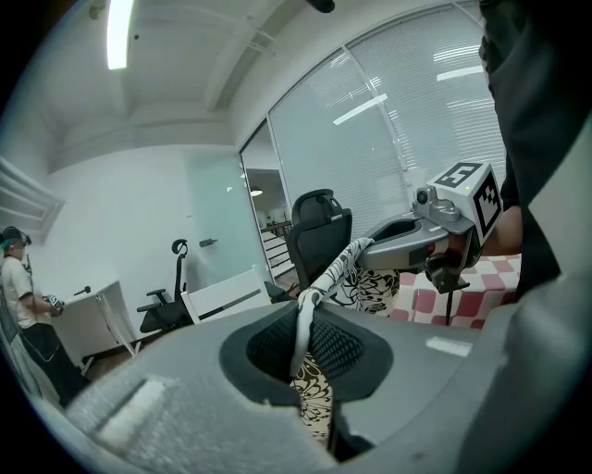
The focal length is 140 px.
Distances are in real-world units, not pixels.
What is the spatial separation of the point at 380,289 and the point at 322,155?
1.221 meters

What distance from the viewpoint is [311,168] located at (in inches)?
47.95

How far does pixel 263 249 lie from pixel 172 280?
1425 mm

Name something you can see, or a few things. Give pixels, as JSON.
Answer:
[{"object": "person", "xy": [22, 305]}, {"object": "fabric", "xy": [301, 324]}]

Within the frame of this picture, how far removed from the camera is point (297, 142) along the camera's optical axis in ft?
4.095

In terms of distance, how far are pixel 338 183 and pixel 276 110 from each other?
1.226 metres

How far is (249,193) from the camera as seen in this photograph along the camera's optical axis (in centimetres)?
221.1

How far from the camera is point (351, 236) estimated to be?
109.2 cm

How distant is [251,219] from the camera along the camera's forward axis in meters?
2.203

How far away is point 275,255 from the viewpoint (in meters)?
2.872

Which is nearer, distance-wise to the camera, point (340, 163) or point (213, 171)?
point (340, 163)

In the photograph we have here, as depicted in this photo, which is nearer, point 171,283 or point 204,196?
point 171,283

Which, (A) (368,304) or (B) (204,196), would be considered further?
(B) (204,196)

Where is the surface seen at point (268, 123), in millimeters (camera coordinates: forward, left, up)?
(1433, 359, 1356)

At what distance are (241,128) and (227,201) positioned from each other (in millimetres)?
1243

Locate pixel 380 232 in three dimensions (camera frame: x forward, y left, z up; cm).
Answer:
(16.3, -10.5, 0.1)

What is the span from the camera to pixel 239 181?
2.103m

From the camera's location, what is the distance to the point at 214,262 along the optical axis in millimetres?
1794
